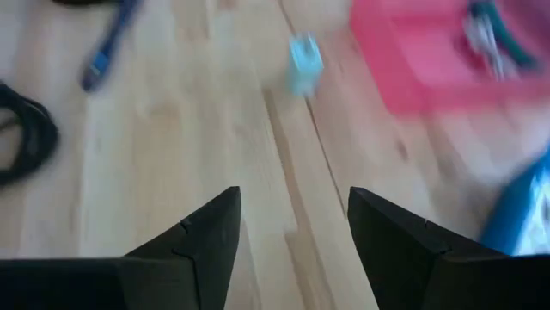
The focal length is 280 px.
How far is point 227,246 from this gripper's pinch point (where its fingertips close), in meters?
0.036

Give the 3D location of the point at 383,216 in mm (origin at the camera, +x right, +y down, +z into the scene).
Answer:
(31, 18, 78)

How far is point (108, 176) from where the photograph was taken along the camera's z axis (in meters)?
0.250

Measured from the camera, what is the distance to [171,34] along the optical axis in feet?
1.089

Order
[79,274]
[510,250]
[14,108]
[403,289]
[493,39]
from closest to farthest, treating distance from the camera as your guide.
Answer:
[79,274], [403,289], [510,250], [14,108], [493,39]

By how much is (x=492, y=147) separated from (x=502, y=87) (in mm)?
67

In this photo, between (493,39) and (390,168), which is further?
(493,39)

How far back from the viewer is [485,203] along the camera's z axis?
26.8cm

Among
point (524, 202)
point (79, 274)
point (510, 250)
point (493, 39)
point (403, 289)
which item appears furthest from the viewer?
point (493, 39)

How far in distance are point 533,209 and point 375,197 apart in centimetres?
20.7

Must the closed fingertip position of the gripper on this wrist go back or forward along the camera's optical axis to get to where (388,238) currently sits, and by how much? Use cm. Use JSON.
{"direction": "back", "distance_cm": 3.3}

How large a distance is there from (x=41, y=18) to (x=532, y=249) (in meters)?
0.537

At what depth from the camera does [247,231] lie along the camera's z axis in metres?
0.239

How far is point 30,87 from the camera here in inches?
11.16

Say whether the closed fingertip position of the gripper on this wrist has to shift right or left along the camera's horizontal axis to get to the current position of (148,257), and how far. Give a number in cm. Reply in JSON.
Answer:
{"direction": "left", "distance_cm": 3.6}

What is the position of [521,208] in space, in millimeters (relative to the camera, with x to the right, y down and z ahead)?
(197, 44, 219)

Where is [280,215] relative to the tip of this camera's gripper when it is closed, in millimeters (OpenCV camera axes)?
(-4, 37, 138)

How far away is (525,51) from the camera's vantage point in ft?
1.139

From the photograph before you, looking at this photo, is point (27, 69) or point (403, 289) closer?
point (403, 289)

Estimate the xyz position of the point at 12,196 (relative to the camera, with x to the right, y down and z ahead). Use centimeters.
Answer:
(-22.1, 3.7, 23.5)

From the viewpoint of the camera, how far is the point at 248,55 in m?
0.327

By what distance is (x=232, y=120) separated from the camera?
286mm

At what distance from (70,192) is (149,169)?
6.8 cm

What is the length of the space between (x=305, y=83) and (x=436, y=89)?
12.2cm

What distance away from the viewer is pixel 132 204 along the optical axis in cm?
24.1

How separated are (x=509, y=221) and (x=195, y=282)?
0.265 metres

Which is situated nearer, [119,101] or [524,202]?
[524,202]
